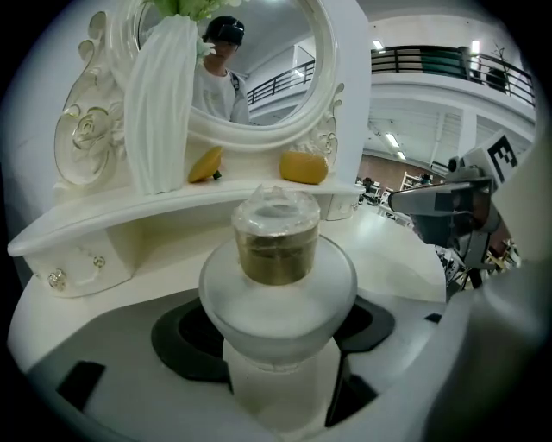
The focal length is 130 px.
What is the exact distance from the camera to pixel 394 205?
129 mm

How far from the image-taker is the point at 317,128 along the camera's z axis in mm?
299

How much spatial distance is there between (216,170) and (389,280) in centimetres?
30.9

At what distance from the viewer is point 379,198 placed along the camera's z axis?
4.830 m

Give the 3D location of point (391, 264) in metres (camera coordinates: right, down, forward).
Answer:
(0.214, 0.082, 0.188)

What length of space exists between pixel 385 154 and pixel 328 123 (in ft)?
20.592

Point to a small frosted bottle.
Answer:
(278, 298)

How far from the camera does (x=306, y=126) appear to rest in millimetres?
267

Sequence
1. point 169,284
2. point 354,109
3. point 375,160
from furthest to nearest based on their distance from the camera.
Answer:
point 375,160
point 354,109
point 169,284

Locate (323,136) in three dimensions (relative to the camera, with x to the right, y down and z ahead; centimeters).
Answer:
(13.5, -23.6, 31.7)

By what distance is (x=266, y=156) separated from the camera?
0.828 ft

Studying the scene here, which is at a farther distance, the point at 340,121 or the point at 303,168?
the point at 340,121

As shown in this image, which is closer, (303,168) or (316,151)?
(303,168)

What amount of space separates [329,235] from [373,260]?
0.099 m

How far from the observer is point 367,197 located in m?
4.920

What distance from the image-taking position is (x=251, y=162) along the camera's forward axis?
9.45 inches

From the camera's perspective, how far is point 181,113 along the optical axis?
0.086 metres

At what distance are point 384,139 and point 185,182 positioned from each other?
5.298 meters
